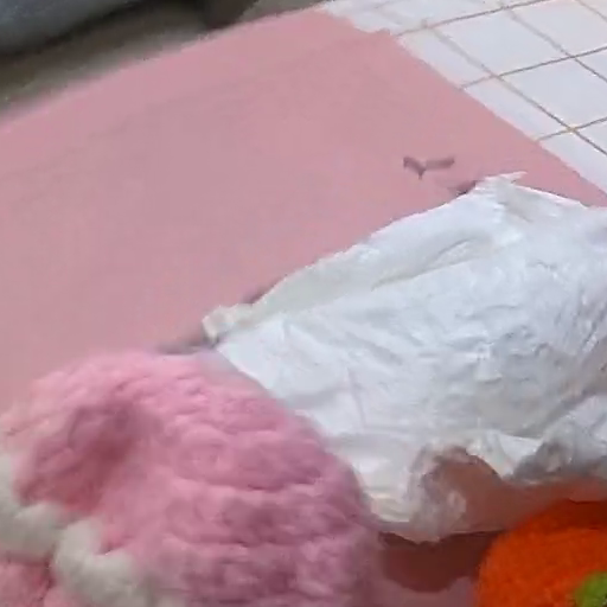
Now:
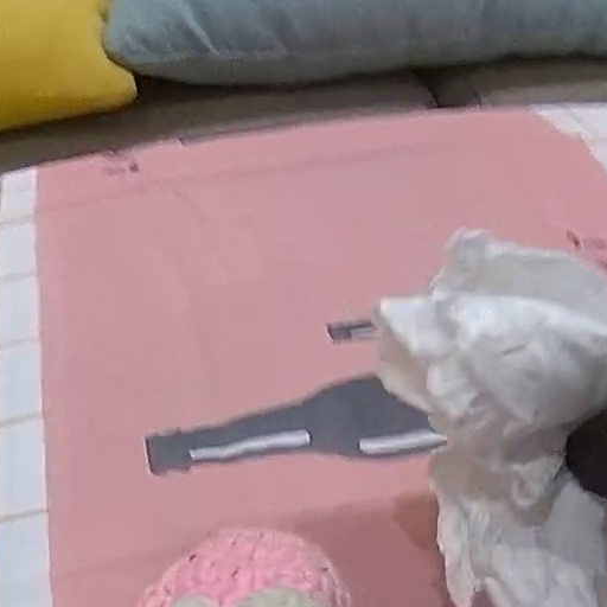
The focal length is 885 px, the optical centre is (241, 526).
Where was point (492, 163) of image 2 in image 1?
[293, 90]
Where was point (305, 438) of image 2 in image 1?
hidden
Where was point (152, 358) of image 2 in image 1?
out of view
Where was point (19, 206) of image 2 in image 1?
out of view
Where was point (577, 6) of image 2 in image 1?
out of view
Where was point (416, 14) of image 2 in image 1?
out of view
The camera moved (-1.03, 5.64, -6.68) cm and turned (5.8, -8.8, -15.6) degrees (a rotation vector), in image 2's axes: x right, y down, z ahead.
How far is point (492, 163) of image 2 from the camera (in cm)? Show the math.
Match in image 1: (293, 90)
Lens distortion: too large to triangulate
Depth by eye ≈ 41.5 cm
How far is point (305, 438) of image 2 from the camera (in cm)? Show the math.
Match in image 1: hidden, so can't triangulate
Depth by eye ≈ 29.3 cm
